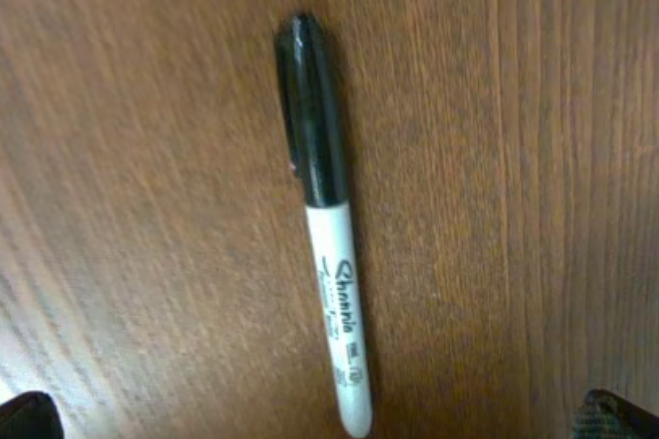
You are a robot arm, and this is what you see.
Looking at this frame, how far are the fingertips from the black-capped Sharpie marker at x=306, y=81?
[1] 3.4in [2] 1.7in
1

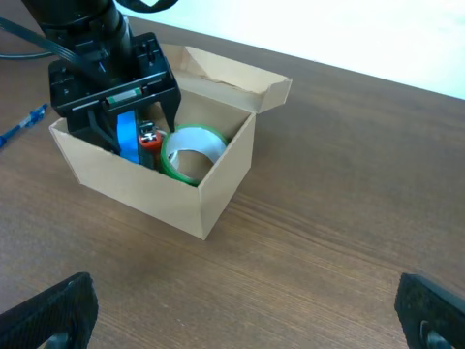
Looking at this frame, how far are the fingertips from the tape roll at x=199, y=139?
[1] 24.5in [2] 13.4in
2

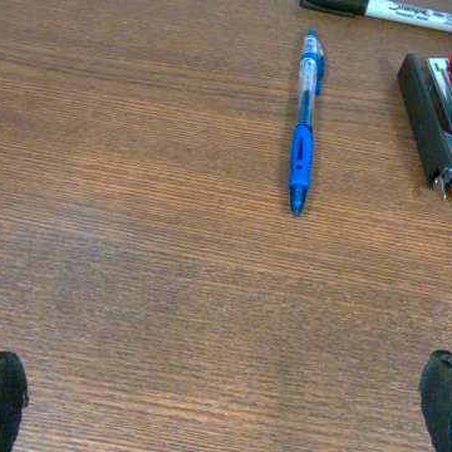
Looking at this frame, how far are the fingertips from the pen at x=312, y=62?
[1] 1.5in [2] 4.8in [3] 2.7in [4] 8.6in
4

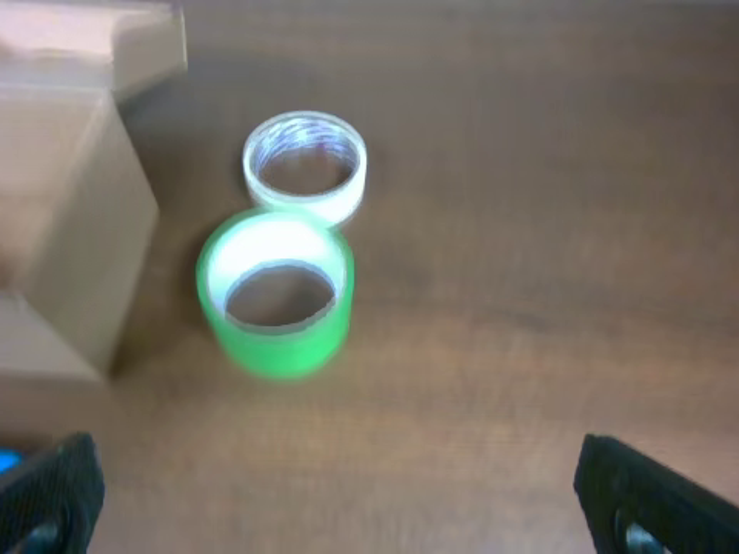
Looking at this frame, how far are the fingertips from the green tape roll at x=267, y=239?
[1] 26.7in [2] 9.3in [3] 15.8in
2

